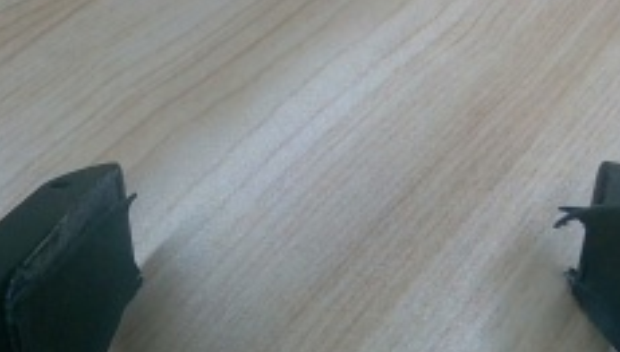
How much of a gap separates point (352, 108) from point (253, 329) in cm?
4.9

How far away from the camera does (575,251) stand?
10.8 cm

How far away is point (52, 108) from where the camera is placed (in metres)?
0.123

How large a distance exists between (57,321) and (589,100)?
4.26 inches

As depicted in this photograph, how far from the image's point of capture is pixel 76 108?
12.3 cm

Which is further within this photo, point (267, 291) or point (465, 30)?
point (465, 30)

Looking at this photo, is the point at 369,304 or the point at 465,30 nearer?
the point at 369,304

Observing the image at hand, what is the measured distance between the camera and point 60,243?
0.245 ft

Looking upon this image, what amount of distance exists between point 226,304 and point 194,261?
10mm

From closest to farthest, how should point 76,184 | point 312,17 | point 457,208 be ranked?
point 76,184
point 457,208
point 312,17

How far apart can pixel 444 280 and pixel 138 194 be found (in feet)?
0.199

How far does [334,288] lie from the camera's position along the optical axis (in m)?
0.105

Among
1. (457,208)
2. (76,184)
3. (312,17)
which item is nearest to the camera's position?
(76,184)

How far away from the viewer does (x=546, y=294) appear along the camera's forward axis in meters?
0.104

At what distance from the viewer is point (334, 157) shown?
0.117 meters

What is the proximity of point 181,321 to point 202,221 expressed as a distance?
19 millimetres

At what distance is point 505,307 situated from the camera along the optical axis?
10.3cm

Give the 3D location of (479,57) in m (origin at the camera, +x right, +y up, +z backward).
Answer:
(0.037, 0.025, -0.127)

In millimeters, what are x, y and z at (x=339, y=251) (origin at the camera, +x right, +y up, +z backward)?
(6, -14, -108)

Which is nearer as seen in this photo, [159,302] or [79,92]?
[159,302]

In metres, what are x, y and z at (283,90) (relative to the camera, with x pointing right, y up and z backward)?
(-0.006, 0.018, -0.124)

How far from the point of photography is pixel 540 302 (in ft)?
0.339

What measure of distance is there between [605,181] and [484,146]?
0.030 meters
